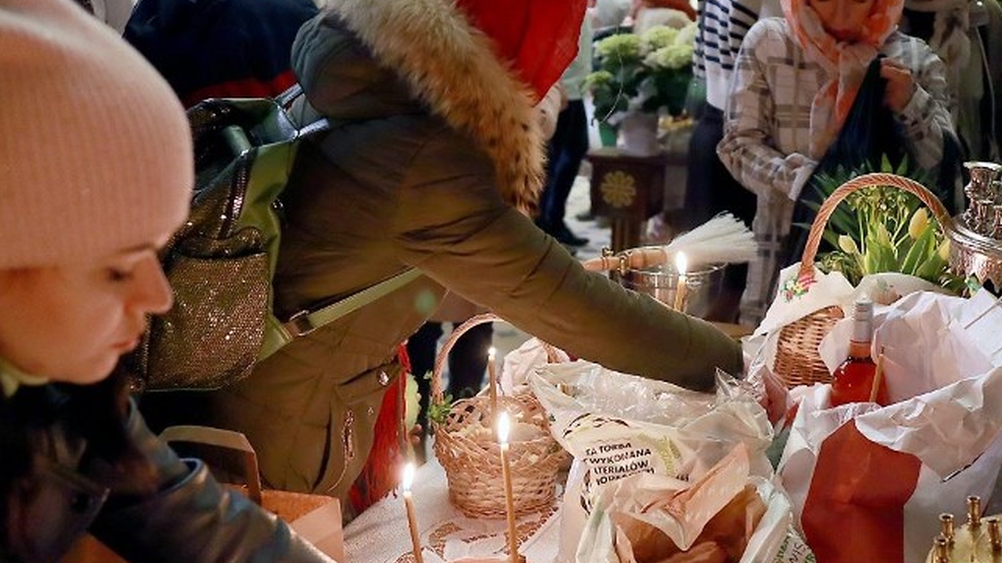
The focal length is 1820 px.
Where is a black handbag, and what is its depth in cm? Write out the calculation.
Pixel: (849, 155)
Opposite edges: (781, 264), (882, 58)
Size in the image = √((882 - 781)² + (264 - 58)²) = 229 px
Physical size ≈ 40.1 cm
Depth = focal length · physical size / size in the image = 1820 · 40.1 / 229 = 318.7 cm
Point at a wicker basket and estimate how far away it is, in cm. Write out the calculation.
Pixel: (821, 322)
Opposite edges: (782, 381), (890, 173)
Size in the image = √((890 - 782)² + (381 - 173)²) = 234 px
Physical size ≈ 30.7 cm
Depth = focal length · physical size / size in the image = 1820 · 30.7 / 234 = 238.8 cm
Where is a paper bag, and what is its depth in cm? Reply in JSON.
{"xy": [906, 443], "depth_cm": 203.1}
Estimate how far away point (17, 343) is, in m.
1.450
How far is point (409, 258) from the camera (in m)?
2.051
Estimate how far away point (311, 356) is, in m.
2.121
